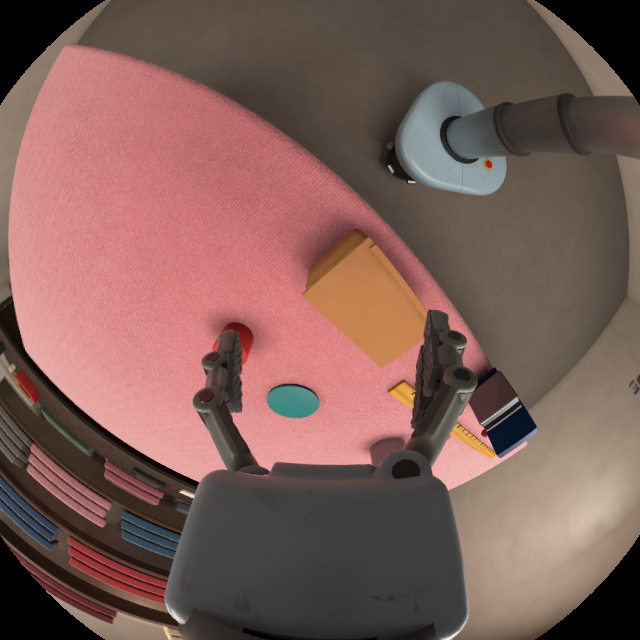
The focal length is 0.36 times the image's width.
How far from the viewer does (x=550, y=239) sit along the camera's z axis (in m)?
0.94

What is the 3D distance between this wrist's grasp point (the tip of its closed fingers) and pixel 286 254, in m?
0.21

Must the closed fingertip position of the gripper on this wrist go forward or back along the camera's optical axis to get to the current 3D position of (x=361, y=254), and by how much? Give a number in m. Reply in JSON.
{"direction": "forward", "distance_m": 0.092}

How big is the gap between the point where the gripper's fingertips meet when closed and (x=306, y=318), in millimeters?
234

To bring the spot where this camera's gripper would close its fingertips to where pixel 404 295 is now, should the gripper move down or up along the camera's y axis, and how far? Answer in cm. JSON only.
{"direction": "up", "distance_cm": 4.2}

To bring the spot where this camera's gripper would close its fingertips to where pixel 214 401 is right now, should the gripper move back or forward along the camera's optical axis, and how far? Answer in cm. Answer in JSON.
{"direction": "back", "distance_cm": 5.6}

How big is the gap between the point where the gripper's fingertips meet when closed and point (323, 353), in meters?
0.27

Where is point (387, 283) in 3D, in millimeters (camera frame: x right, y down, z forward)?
(77, -41, 254)

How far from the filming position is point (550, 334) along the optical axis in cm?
135.3

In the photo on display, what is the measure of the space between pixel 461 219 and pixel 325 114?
2.711 feet

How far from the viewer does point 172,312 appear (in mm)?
369

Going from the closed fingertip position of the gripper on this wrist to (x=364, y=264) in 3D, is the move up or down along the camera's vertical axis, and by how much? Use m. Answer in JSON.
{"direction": "up", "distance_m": 0.073}

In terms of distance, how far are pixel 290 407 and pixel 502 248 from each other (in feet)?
4.56

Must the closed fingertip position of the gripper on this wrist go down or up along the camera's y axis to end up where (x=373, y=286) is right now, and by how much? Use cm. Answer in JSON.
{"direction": "up", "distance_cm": 5.1}

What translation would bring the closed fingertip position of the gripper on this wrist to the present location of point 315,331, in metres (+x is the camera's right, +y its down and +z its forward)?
(-0.014, 0.006, 0.245)

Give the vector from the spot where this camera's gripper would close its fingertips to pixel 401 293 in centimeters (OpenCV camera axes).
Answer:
(8.9, -4.5, 11.5)

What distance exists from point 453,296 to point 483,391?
37.04 inches

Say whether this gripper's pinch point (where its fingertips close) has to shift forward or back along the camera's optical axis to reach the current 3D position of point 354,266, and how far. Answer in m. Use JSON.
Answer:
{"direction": "forward", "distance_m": 0.099}

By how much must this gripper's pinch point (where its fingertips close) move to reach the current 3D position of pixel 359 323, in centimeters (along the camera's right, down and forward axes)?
(4.2, -0.9, 13.7)

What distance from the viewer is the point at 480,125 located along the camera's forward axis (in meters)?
0.37
